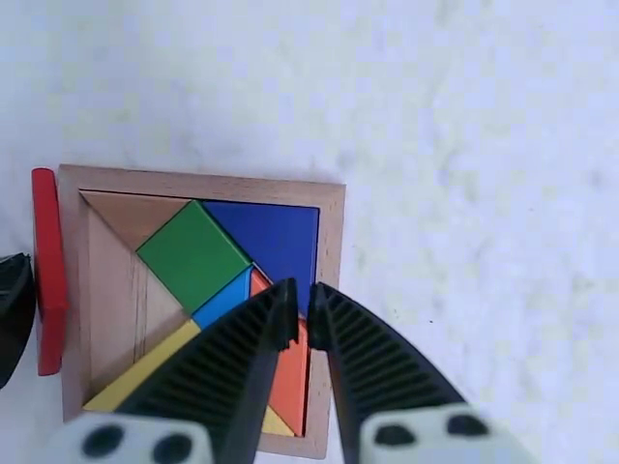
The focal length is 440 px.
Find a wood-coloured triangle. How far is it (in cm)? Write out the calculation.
Location: (133, 217)
Endpoints: (130, 247), (135, 194)
Size in pixels = √((135 − 130)² + (247 − 194)²) = 53 px
Actual size ≈ 2.3 cm
Depth = focal length × actual size / size in pixels = 440 × 2.3 / 53 = 19.1 cm
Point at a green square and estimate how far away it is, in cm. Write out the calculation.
Location: (194, 258)
Endpoints: (164, 225), (220, 288)
Size in pixels = √((220 − 164)² + (288 − 225)²) = 84 px
Actual size ≈ 3.6 cm
Depth = focal length × actual size / size in pixels = 440 × 3.6 / 84 = 18.9 cm
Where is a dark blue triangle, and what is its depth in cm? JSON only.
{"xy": [278, 236], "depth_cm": 18.2}
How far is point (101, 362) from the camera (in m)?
0.204
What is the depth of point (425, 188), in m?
0.177
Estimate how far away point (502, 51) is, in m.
0.166
